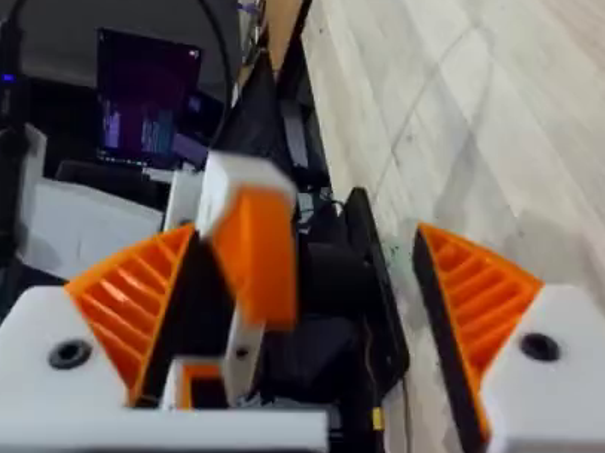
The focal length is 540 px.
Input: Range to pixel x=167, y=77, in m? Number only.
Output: 1.960
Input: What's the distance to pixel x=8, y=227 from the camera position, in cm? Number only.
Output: 32.0
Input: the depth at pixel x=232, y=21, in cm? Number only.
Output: 305.8
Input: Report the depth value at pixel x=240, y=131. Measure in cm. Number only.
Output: 103.6
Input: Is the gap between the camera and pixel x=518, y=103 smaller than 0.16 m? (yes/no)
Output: No.
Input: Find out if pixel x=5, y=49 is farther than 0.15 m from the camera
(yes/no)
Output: Yes.
